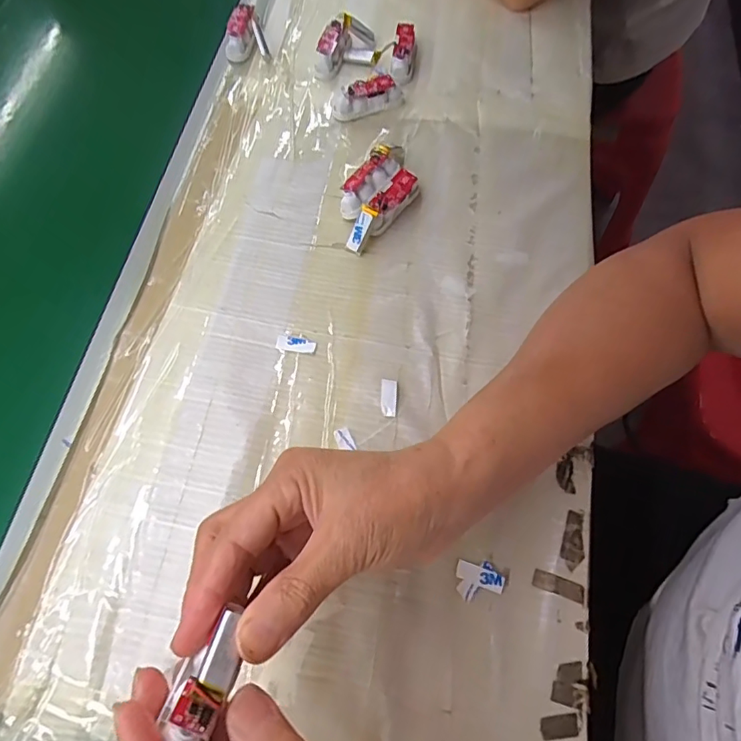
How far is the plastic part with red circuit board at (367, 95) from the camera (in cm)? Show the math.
Edges: (331, 114), (402, 91)
True size ≈ 6.3 cm
Size in pixels = √((402 − 331)² + (114 − 91)²) = 75 px
Focal length ≈ 520 px
Distance = focal length × true size ÷ size in pixels = 520 × 6.3 ÷ 75 = 43.7 cm
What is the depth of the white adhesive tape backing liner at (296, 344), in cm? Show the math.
Edges: (276, 342), (316, 346)
True size ≈ 2.8 cm
Size in pixels = √((316 − 276)² + (346 − 342)²) = 40 px
Distance = focal length × true size ÷ size in pixels = 520 × 2.8 ÷ 40 = 36.4 cm
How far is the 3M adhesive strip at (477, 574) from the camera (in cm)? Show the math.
Edges: (456, 566), (505, 581)
True size ≈ 2.9 cm
Size in pixels = √((505 − 456)² + (581 − 566)²) = 51 px
Distance = focal length × true size ÷ size in pixels = 520 × 2.9 ÷ 51 = 29.6 cm
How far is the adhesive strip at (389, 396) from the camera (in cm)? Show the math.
Edges: (389, 379), (388, 417)
True size ≈ 2.5 cm
Size in pixels = √((389 − 388)² + (417 − 379)²) = 38 px
Distance = focal length × true size ÷ size in pixels = 520 × 2.5 ÷ 38 = 34.2 cm
